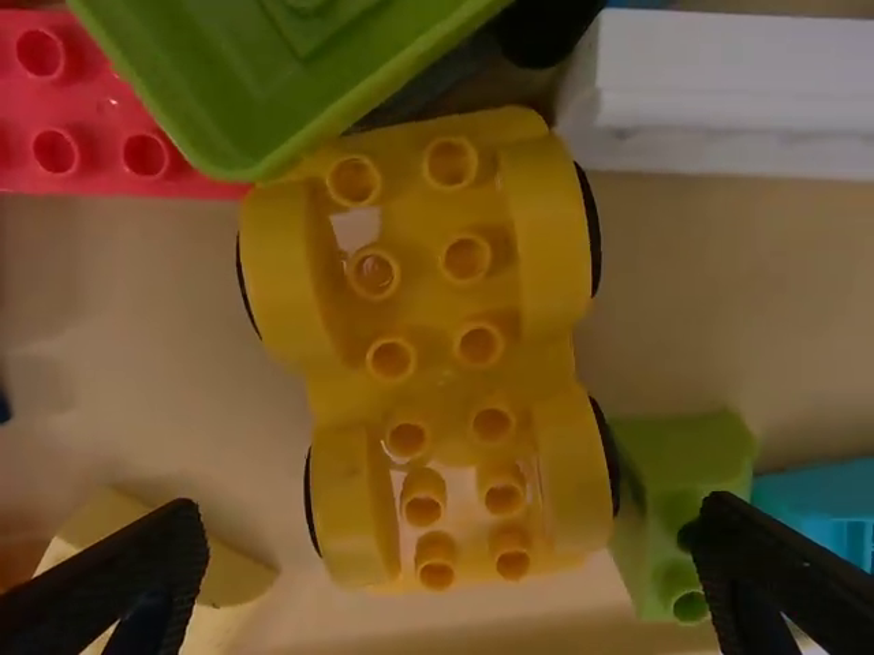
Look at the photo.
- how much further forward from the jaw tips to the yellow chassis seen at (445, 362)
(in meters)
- About 0.015 meters.
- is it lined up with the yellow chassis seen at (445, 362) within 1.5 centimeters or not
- No.
